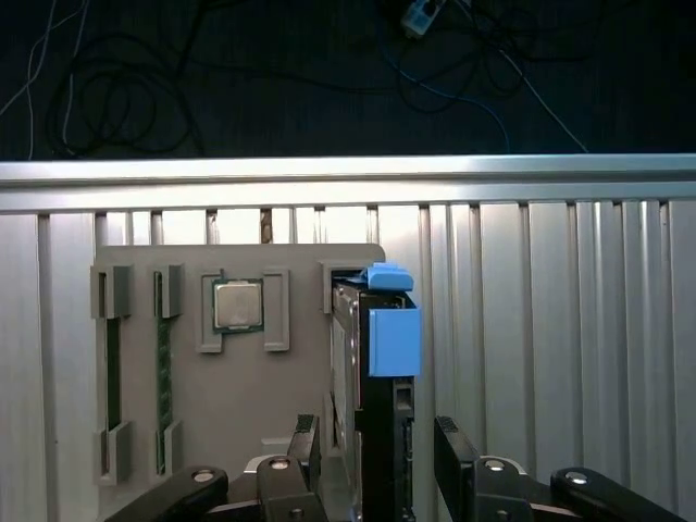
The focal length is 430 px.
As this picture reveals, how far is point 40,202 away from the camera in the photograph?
0.309 meters

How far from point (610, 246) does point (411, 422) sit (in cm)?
26.3

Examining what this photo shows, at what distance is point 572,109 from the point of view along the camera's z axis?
3.940ft

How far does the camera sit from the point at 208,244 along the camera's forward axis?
1.047 ft

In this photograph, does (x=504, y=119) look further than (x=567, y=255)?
Yes

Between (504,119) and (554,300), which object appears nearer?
(554,300)

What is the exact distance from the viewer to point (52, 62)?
3.626 ft

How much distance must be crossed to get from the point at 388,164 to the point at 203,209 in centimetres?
14.3

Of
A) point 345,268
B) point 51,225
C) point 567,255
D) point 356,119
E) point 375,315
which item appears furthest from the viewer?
point 356,119

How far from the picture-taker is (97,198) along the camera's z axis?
1.025 ft

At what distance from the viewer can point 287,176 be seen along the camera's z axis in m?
0.323

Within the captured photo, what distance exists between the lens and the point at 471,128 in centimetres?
117.7

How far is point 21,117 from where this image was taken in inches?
43.42

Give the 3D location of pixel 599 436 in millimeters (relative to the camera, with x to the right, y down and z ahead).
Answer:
(200, 135, 339)

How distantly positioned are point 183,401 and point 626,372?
13.55 inches

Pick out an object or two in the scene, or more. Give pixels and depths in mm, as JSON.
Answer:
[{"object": "processor", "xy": [236, 305], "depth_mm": 302}, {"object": "slatted tabletop", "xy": [545, 327], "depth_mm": 337}, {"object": "disk", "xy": [375, 359], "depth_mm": 164}, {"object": "grey holder tray", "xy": [295, 381], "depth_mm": 314}]

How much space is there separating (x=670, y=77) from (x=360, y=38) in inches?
35.34

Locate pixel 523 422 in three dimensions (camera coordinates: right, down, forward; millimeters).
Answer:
(137, 122, 334)
